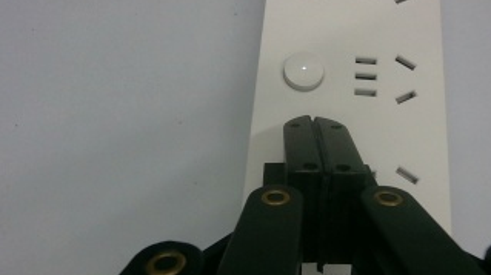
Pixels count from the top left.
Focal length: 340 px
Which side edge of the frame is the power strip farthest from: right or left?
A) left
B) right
A) left
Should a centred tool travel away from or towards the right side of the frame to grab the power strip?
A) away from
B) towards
B) towards
